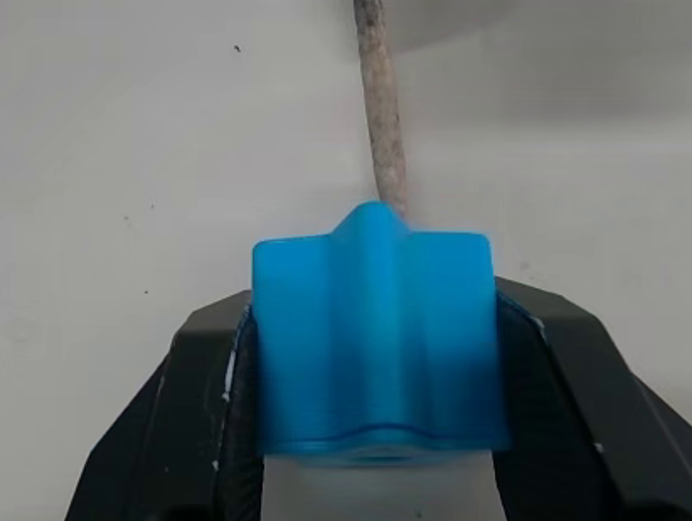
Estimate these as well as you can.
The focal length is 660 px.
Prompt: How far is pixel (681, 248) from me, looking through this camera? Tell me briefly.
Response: The z-distance from the camera to pixel (681, 248) is 104 mm.

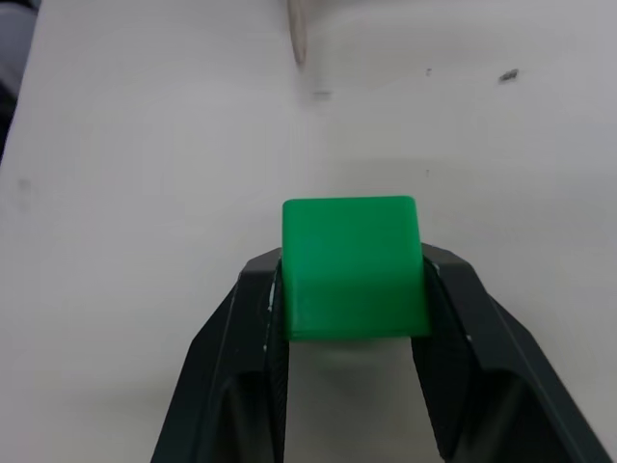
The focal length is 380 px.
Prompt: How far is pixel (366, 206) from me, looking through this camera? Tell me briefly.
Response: The z-distance from the camera to pixel (366, 206) is 79 mm.

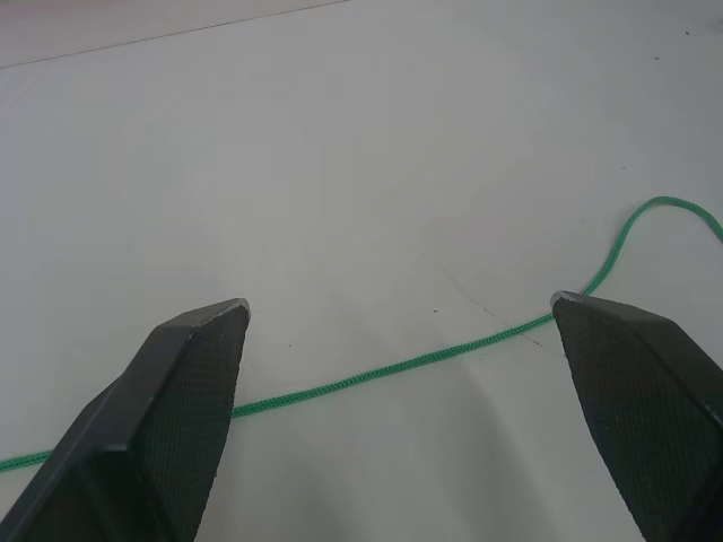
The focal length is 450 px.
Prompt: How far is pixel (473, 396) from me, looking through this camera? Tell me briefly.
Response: The z-distance from the camera to pixel (473, 396) is 142 mm.

